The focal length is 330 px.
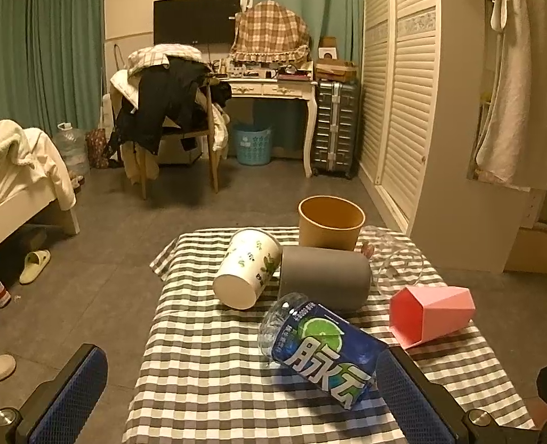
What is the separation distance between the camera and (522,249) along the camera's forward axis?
132.9cm

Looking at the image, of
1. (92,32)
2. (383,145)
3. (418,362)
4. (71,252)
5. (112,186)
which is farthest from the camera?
(92,32)

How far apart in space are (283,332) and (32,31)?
3.85 m

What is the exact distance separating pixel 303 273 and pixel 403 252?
245 millimetres

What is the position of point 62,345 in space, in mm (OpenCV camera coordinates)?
(-692, 396, 860)

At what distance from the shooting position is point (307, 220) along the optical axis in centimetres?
39.6

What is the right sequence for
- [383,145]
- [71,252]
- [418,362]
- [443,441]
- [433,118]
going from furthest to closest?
[383,145] > [71,252] > [433,118] > [418,362] > [443,441]

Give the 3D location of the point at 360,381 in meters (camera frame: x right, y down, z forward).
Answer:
(0.070, 0.121, 0.226)

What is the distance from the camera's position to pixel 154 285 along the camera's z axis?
3.929ft

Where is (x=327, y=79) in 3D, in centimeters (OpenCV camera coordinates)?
(40.7, -104.1, 220.7)

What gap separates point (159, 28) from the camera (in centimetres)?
234.7

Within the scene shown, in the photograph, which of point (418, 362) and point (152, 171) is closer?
point (418, 362)

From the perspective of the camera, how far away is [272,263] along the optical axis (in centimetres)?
38.5

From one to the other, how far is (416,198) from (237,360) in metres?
1.21

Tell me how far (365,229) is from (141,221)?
141.6 cm

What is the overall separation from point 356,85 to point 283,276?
2264mm

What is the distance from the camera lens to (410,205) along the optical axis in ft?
4.93

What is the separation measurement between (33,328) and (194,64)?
4.770 feet

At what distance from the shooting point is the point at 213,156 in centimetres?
195.3

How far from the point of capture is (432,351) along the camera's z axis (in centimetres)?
32.0

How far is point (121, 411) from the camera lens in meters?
0.69

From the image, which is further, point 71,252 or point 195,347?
point 71,252

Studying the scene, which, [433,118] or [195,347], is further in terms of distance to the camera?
[433,118]
